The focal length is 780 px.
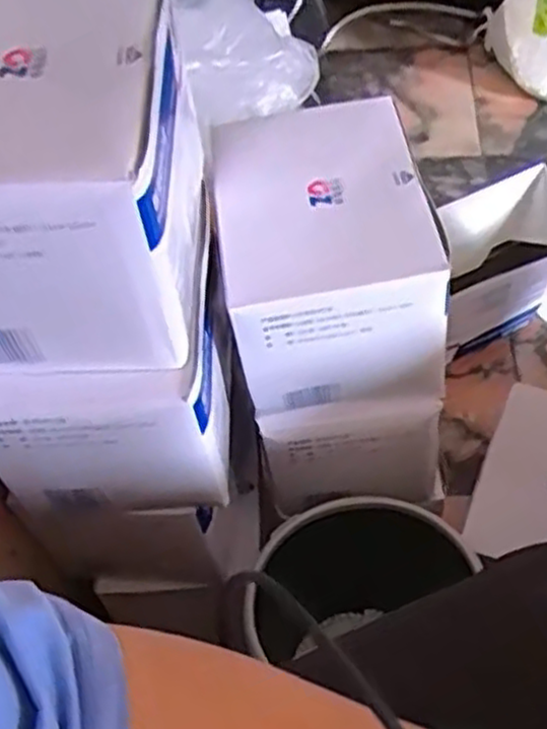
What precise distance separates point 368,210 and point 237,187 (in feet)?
0.417

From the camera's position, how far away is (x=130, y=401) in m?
0.608

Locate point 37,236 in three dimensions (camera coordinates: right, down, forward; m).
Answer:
(-0.148, -0.078, 0.518)

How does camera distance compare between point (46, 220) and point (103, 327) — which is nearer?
point (46, 220)

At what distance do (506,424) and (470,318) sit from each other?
0.274 meters

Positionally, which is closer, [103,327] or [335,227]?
[103,327]

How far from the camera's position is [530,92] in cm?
166.9

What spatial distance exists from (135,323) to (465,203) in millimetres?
797

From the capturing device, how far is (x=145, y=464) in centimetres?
66.0

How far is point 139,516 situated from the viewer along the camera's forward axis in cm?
75.0

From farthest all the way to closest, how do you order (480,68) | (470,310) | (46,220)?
1. (480,68)
2. (470,310)
3. (46,220)

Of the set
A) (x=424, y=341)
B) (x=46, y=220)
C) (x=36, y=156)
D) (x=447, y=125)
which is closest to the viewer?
(x=46, y=220)

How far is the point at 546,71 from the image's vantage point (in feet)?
5.265

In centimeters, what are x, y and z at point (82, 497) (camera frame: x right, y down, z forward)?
(-17.7, 12.5, 72.5)

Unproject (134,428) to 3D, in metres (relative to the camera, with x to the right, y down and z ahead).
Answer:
(-0.109, 0.052, 0.623)

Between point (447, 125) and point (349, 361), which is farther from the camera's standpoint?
point (447, 125)

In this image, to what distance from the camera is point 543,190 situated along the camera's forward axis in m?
1.288

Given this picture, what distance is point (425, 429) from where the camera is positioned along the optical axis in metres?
0.811

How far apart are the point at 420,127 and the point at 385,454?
95.7cm

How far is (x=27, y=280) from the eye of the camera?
1.809 ft

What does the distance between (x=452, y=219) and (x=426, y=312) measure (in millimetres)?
587

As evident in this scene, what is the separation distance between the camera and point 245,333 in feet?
2.255

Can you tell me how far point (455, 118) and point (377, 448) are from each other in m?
1.001
